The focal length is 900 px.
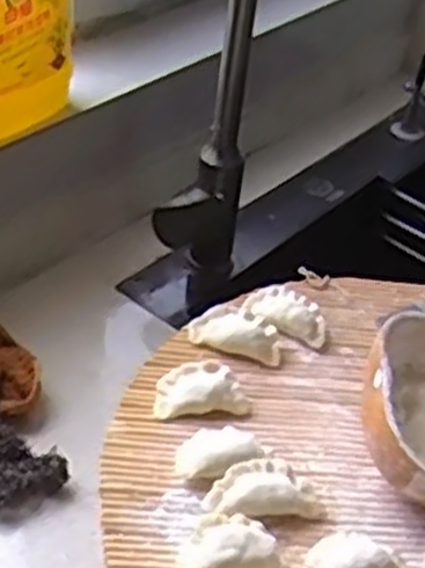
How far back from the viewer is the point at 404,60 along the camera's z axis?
4.243 feet

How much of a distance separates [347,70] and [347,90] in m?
0.04

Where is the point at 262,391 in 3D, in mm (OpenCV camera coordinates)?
(33, 72, 602)

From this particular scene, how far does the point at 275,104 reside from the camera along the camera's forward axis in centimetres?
138.5

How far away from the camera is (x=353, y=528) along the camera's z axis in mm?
527

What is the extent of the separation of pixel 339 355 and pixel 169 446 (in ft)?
0.51

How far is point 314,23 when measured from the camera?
1.26 meters

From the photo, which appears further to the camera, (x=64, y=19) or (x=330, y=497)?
(x=64, y=19)

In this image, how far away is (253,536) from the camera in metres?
0.49

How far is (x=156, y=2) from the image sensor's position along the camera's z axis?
1017mm

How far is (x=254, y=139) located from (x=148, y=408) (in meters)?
0.90

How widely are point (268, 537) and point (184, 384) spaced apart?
0.406ft

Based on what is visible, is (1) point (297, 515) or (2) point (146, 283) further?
(2) point (146, 283)

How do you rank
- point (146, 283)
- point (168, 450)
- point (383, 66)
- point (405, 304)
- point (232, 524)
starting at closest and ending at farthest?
point (232, 524), point (168, 450), point (405, 304), point (146, 283), point (383, 66)

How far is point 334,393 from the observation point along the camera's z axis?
0.61 meters

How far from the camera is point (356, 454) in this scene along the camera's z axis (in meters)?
0.57

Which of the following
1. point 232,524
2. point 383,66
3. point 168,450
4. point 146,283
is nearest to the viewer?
point 232,524

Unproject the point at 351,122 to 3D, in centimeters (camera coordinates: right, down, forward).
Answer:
(20.5, -23.9, 133.0)

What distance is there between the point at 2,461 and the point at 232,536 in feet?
0.76

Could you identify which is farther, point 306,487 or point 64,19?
point 64,19

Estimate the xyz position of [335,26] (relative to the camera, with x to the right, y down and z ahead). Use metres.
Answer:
(0.169, -0.356, 1.242)

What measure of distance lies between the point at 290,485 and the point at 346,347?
0.505ft

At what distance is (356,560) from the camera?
1.611 ft
